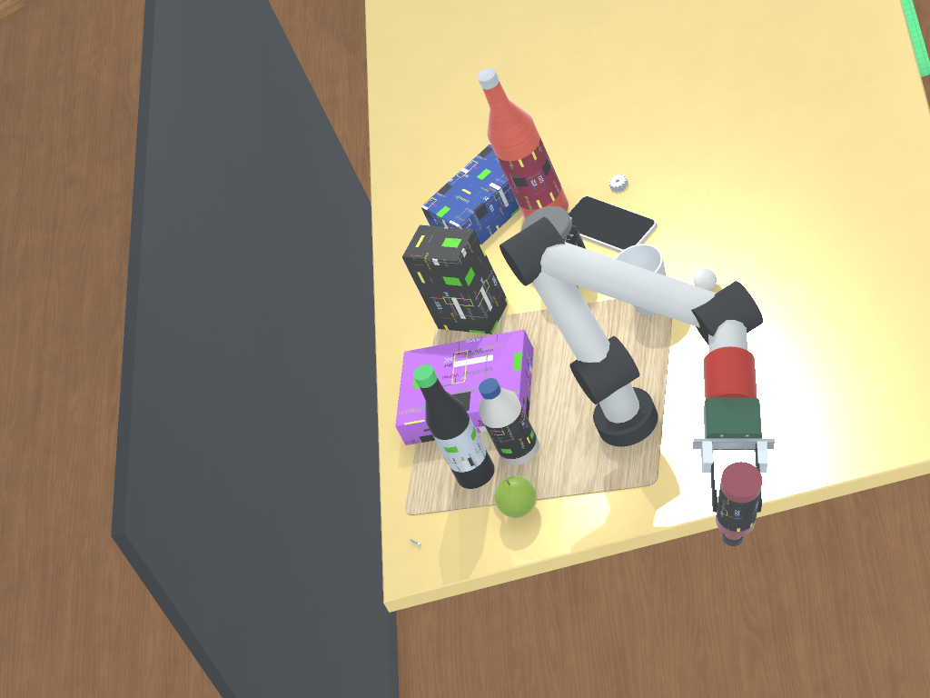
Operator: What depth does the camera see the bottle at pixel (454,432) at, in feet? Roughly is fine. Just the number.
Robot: 13
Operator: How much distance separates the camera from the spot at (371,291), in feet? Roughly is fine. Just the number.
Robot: 18
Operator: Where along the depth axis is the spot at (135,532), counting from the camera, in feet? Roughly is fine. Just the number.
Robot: 12
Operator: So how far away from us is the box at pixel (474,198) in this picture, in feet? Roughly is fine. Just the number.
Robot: 14
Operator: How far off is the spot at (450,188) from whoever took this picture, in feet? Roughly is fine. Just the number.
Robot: 14
